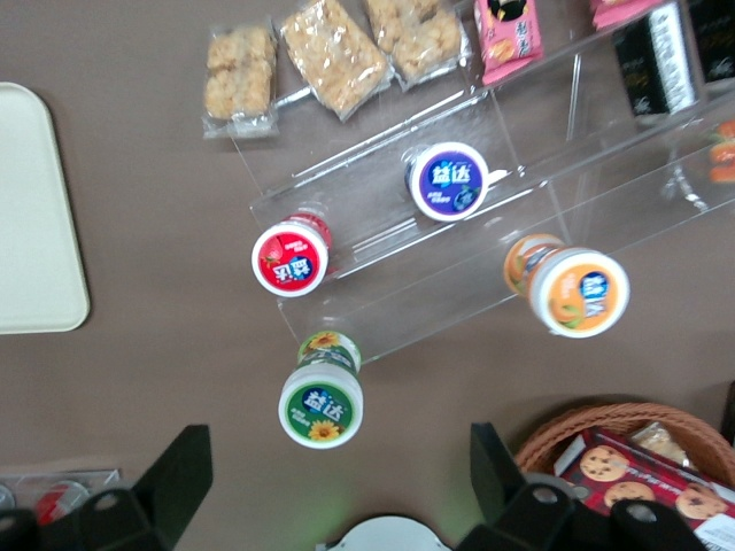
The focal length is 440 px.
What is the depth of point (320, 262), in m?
0.324
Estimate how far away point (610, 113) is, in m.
0.462
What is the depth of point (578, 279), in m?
0.266
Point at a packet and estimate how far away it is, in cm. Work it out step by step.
Pixel: (346, 69)
Endpoints: (304, 79), (363, 31)
Size in pixels = √((363 - 304)² + (79 - 31)²) = 76 px
Physical size ≈ 7.0 cm
Depth = focal length × physical size / size in pixels = 440 × 7.0 / 76 = 40.5 cm
